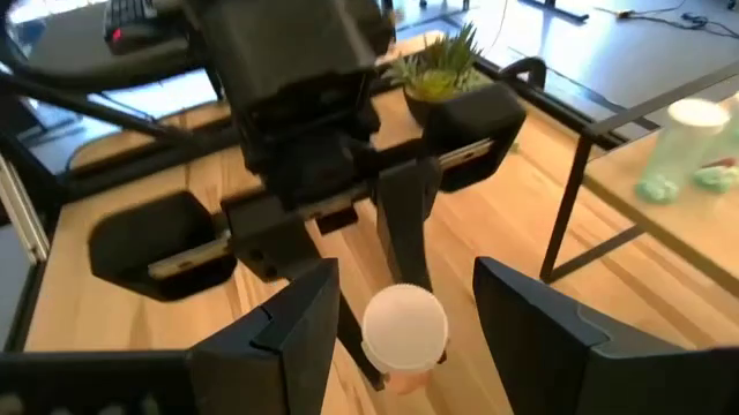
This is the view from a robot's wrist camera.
**Question:** If this shot were displayed unmirrored, unlike a selfie preview, is the white cap at (404,321) on the right or left of the bottle at (699,117)?
**Answer:** left

**Question:** Suppose a leash fixed at the camera lets a toy go as far as the bottle at (699,117) at most. Could the toy get to the white cap at (404,321)?
**Answer:** yes

**Question:** Measuring horizontal pixel position from the image's left edge, is the bottle at (699,117) nearer to that edge than the white cap at (404,321)?
**Answer:** no

**Question:** To stretch a string straight from the camera to one object, which needs the longer string, the bottle at (699,117) or the white cap at (404,321)?
**Answer:** the bottle

